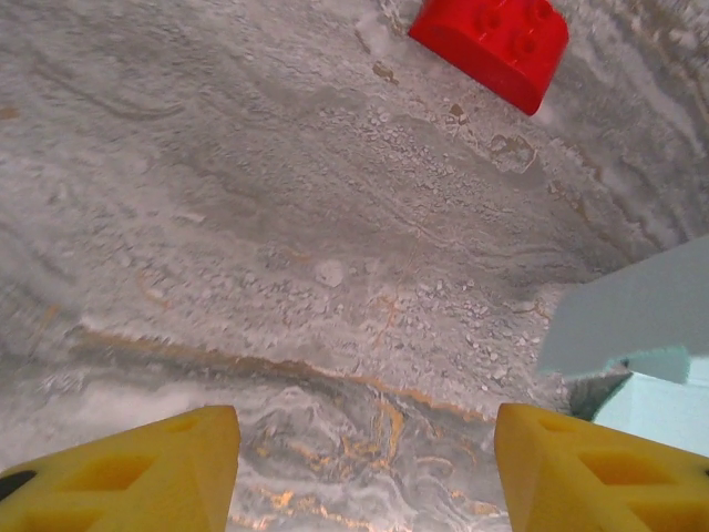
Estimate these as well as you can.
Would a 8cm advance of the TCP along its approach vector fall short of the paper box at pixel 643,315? no
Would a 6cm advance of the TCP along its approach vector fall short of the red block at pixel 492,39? yes
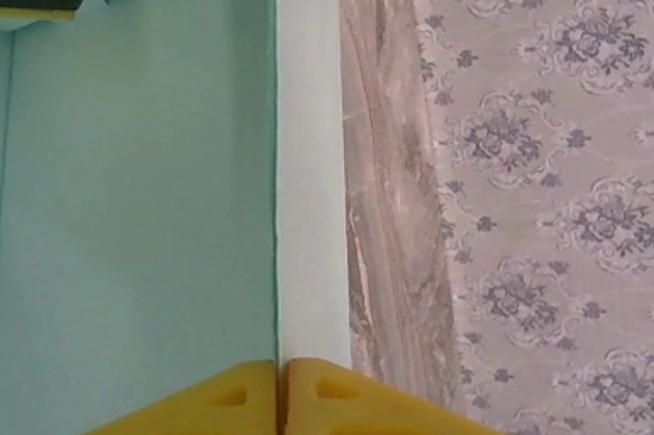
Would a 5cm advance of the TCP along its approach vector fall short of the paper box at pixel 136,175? yes
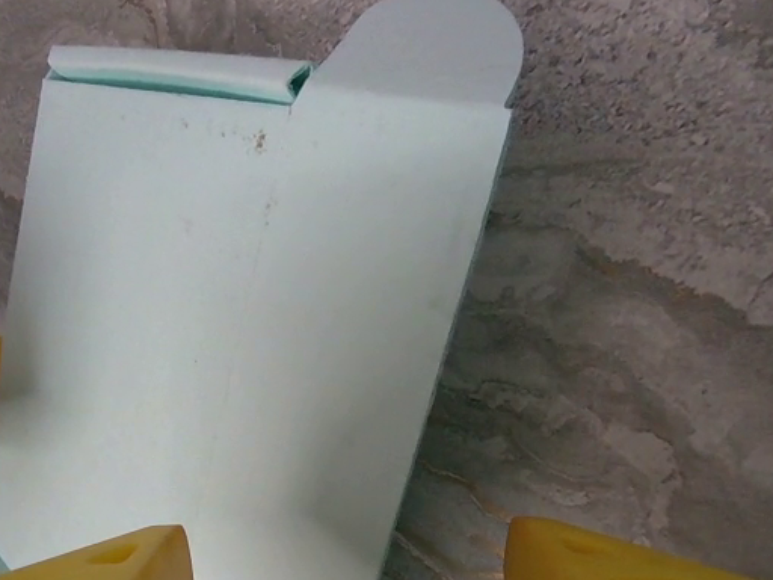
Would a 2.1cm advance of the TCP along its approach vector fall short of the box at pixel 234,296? yes
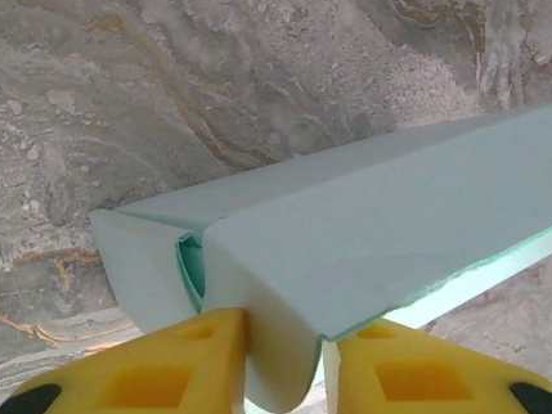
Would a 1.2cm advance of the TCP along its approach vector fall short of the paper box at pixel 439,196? yes
